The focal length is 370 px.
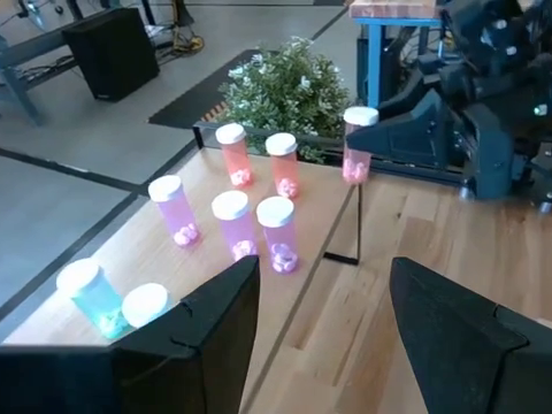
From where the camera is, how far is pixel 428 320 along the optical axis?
8.0 centimetres

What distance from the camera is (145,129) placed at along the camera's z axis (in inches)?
104.83

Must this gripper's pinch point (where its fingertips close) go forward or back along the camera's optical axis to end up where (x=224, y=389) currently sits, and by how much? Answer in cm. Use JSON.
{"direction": "back", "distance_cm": 3.6}

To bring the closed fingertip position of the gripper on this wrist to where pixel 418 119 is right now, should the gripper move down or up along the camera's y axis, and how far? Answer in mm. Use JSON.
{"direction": "up", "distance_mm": 89}

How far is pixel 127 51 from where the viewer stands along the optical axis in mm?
3105

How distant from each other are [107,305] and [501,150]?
0.295m

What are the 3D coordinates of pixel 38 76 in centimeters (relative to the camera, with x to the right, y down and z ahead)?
(-200.1, -110.3, 324.9)

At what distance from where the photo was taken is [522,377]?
2.03 inches

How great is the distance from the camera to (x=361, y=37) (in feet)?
6.293

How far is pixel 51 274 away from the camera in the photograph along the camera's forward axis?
170.1 cm

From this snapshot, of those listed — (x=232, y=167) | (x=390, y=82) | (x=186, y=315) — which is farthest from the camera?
(x=390, y=82)

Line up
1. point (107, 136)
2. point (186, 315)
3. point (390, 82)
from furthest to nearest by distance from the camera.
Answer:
point (107, 136) > point (390, 82) > point (186, 315)

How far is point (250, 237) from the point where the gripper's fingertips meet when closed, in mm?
201

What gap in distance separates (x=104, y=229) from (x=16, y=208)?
2.112 feet

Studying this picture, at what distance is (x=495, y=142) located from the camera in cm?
24.8

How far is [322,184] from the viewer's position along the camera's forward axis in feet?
1.241

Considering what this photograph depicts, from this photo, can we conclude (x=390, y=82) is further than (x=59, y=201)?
No

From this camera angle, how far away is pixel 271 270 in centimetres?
30.4

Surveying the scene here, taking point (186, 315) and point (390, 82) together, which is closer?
point (186, 315)

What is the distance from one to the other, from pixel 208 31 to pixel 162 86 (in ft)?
4.549

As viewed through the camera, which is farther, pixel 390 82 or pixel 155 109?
pixel 155 109

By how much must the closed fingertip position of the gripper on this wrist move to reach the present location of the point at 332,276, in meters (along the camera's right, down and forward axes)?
(0.057, 0.069, 0.364)

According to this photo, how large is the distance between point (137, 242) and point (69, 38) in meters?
3.197

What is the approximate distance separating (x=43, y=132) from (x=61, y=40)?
923mm

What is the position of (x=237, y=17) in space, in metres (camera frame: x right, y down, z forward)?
(-0.454, -2.261, 4.482)

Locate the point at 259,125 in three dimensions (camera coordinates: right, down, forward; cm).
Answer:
(-2.1, -10.6, 49.2)

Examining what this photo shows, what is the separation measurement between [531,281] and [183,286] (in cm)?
39.6
